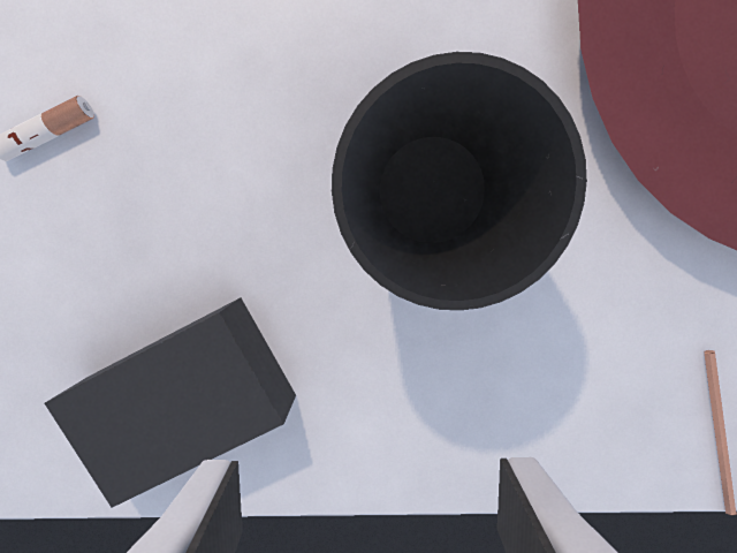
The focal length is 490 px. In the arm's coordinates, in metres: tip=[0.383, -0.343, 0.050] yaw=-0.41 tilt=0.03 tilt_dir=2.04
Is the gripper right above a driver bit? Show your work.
Driver bit: pixel (720, 431)
Where the gripper would land: (374, 362)
Gap right in the image ~ 0.161 m
Gap up in the image ~ -0.031 m
Image right, in the arm's axes = (cos(yaw), sin(yaw)) = (cos(-0.41), sin(-0.41)) = (0.917, -0.399)
Image up, in the arm's axes = (-sin(yaw), cos(yaw)) = (0.399, 0.917)
Move = gap right * image right + gap up * image up = 0.161 * (0.917, -0.399) + (-0.031) * (0.399, 0.917) = (0.135, -0.093) m
Target = tip + move = (0.383, -0.343) + (0.135, -0.093) = (0.518, -0.436) m
Distance to move = sqrt(0.135**2 + (-0.093)**2) = 0.164 m
Lined up (within 0.02 m)? 0.164 >= 0.02, so no
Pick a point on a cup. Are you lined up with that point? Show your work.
Cup: pixel (458, 181)
Where the gripper would land: (374, 362)
Gap right in the image ~ 0.038 m
Gap up in the image ~ 0.084 m
Image right, in the arm's axes = (cos(yaw), sin(yaw)) = (cos(-0.41), sin(-0.41)) = (0.917, -0.399)
Image up, in the arm's axes = (-sin(yaw), cos(yaw)) = (0.399, 0.917)
Move = gap right * image right + gap up * image up = 0.038 * (0.917, -0.399) + 0.084 * (0.399, 0.917) = (0.068, 0.062) m
Target = tip + move = (0.383, -0.343) + (0.068, 0.062) = (0.451, -0.281) m
Distance to move = sqrt(0.068**2 + 0.062**2) = 0.092 m
Lined up (within 0.02 m)? 0.092 >= 0.02, so no
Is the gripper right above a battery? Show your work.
Battery: pixel (45, 127)
Where the gripper would land: (374, 362)
Gap right in the image ~ -0.138 m
Gap up in the image ~ 0.107 m
Image right, in the arm's axes = (cos(yaw), sin(yaw)) = (cos(-0.41), sin(-0.41)) = (0.917, -0.399)
Image up, in the arm's axes = (-sin(yaw), cos(yaw)) = (0.399, 0.917)
Move = gap right * image right + gap up * image up = -0.138 * (0.917, -0.399) + 0.107 * (0.399, 0.917) = (-0.084, 0.153) m
Target = tip + move = (0.383, -0.343) + (-0.084, 0.153) = (0.299, -0.190) m
Distance to move = sqrt((-0.084)**2 + 0.153**2) = 0.175 m
Lined up (within 0.02 m)? 0.175 >= 0.02, so no
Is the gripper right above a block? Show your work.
Block: pixel (174, 403)
Where the gripper would land: (374, 362)
Gap right in the image ~ -0.082 m
Gap up in the image ~ -0.007 m
Image right, in the arm's axes = (cos(yaw), sin(yaw)) = (cos(-0.41), sin(-0.41)) = (0.917, -0.399)
Image up, in the arm's axes = (-sin(yaw), cos(yaw)) = (0.399, 0.917)
Move = gap right * image right + gap up * image up = -0.082 * (0.917, -0.399) + (-0.007) * (0.399, 0.917) = (-0.078, 0.026) m
Target = tip + move = (0.383, -0.343) + (-0.078, 0.026) = (0.305, -0.317) m
Distance to move = sqrt((-0.078)**2 + 0.026**2) = 0.082 m
Lined up (within 0.02 m)? 0.082 >= 0.02, so no
